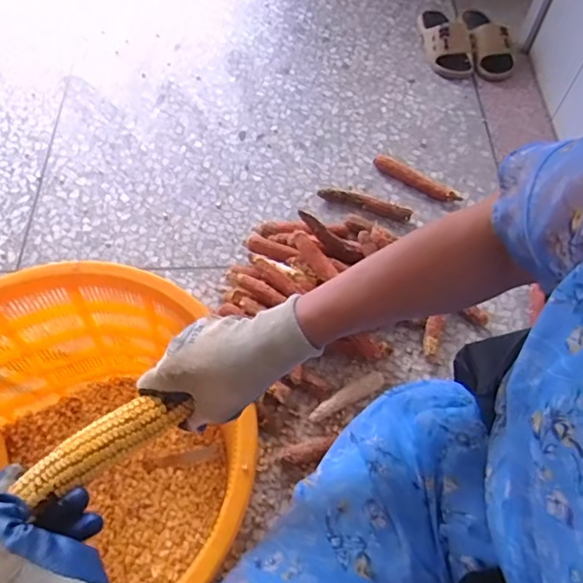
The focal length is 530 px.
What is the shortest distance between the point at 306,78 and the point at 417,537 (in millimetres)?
1245

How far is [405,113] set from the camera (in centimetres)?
131.8

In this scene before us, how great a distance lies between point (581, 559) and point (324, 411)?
70.2 cm

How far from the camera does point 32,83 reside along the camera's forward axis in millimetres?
1383

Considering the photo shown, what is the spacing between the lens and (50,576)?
314 mm

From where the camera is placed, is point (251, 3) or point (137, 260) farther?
point (251, 3)

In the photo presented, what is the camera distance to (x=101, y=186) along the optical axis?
119.9 centimetres

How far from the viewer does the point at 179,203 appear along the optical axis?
1.177m

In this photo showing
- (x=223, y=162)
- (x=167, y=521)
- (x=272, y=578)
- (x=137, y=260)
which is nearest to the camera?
(x=272, y=578)

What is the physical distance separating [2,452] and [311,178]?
0.819 m

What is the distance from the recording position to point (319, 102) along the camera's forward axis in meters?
1.343

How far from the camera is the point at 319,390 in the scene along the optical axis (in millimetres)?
946

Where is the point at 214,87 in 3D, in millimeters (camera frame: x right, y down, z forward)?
(-202, -534, 1376)

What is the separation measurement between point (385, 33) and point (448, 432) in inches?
53.33

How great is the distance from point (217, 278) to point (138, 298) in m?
0.362

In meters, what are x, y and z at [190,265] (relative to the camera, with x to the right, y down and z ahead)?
(-0.211, -0.055, 1.094)

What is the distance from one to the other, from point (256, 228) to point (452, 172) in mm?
480

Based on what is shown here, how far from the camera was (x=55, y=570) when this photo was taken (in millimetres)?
318

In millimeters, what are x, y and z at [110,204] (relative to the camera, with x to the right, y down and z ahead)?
(-404, -193, 1173)

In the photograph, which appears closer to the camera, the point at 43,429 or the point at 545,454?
the point at 545,454

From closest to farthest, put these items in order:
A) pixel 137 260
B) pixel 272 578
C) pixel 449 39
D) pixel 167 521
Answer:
1. pixel 272 578
2. pixel 167 521
3. pixel 137 260
4. pixel 449 39

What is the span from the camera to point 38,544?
0.326 meters
